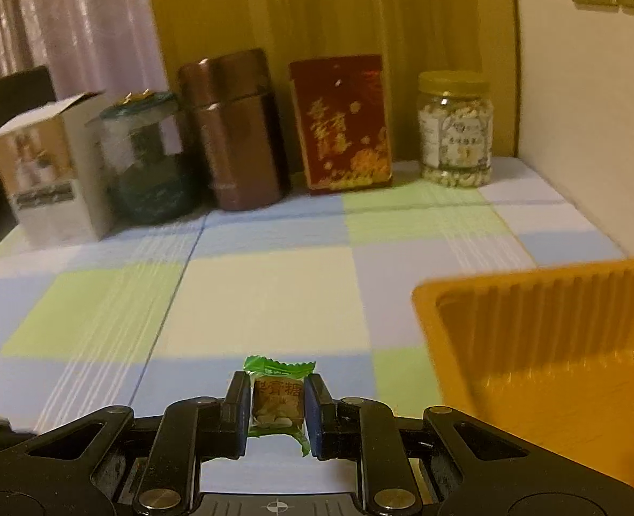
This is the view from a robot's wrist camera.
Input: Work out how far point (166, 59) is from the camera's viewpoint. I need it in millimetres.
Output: around 473 mm
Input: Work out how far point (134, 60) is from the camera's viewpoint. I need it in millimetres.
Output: around 1208 mm
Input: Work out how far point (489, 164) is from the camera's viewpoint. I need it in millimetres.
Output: around 475 mm
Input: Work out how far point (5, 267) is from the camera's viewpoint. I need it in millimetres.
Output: around 446 mm
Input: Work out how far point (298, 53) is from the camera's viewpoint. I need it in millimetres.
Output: around 483 mm
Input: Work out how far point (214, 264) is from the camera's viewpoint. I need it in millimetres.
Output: around 396 mm
